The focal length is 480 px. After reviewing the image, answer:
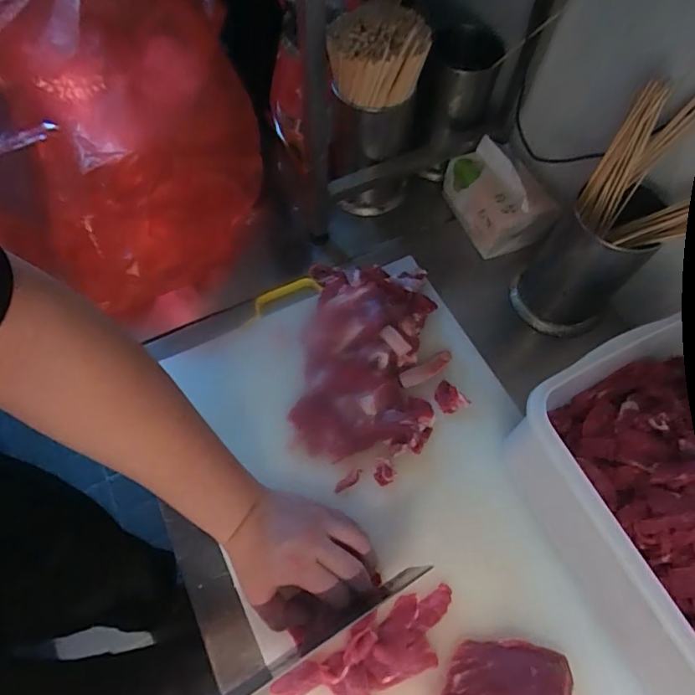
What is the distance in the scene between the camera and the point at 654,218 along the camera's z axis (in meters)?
0.478

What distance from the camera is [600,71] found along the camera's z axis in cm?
52.8

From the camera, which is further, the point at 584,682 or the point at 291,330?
the point at 291,330

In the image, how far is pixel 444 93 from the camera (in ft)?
1.942

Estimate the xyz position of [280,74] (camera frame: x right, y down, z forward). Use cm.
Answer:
(-8.7, -35.2, 62.5)

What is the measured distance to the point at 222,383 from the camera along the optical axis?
53.9 cm

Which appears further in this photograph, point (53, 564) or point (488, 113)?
point (488, 113)

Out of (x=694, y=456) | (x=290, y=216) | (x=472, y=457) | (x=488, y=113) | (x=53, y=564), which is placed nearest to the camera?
(x=694, y=456)

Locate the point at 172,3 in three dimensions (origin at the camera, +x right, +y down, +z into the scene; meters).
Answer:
(-0.207, -0.405, 0.572)

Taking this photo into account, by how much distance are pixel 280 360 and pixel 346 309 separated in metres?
0.096

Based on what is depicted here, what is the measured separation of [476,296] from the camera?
2.146 ft

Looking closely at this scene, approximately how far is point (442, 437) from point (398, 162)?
340 mm

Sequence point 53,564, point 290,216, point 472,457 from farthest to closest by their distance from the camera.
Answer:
point 290,216
point 53,564
point 472,457

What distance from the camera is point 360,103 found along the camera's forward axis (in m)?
0.532

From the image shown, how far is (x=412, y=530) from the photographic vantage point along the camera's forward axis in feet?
1.563

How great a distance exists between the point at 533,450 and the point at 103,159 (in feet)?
1.749

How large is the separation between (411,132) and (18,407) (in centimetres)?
54.0

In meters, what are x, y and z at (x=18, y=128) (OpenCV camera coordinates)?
(-0.392, -0.261, 0.577)

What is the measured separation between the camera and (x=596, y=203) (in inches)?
19.42

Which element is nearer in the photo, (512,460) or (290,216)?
(512,460)

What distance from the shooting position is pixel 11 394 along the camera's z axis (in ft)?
0.985

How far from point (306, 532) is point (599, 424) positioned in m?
0.304

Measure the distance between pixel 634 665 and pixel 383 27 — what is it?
63.2 centimetres
